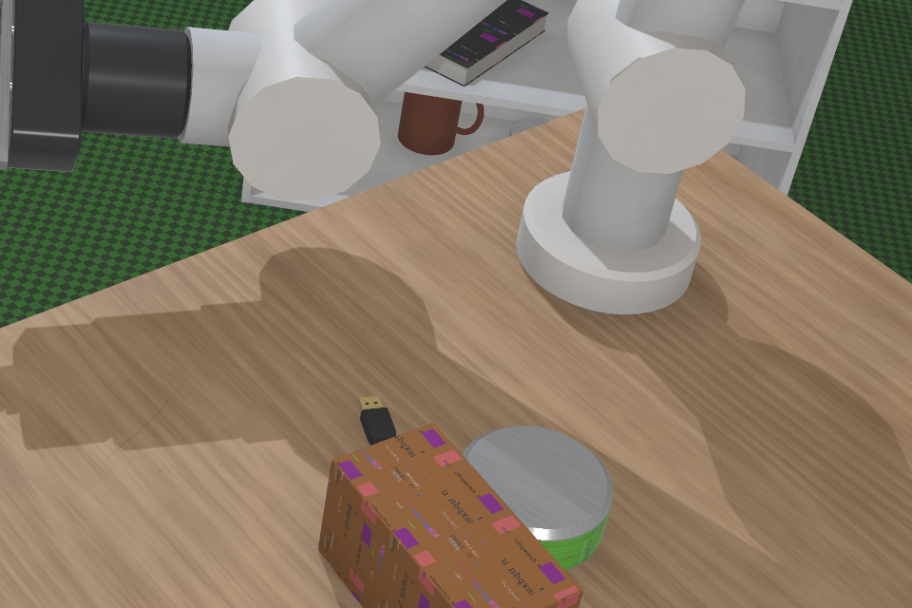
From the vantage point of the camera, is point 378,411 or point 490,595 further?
point 378,411

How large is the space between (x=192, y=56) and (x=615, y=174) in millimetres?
264

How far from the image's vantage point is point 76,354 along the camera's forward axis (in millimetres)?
1019

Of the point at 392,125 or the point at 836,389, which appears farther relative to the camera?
the point at 392,125

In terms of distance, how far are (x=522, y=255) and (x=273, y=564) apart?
0.308 m

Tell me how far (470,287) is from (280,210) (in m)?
1.475

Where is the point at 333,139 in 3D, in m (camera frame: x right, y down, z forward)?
(-0.071, -0.096, 1.036)

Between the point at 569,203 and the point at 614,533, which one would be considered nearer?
the point at 614,533

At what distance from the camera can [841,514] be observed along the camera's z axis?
1.014 meters

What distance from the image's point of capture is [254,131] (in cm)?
102.5

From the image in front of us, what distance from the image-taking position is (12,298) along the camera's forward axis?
7.652 feet

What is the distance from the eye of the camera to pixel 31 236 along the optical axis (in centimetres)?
243.7

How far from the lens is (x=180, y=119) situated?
40.39 inches

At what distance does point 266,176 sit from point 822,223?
41.3 centimetres

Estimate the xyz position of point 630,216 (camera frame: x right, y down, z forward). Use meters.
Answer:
(0.108, -0.054, 1.098)

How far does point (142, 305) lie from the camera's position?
1060 mm

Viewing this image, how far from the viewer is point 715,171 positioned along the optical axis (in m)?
1.265

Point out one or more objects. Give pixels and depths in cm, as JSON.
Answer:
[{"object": "USB stick", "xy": [375, 420], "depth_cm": 100.2}]
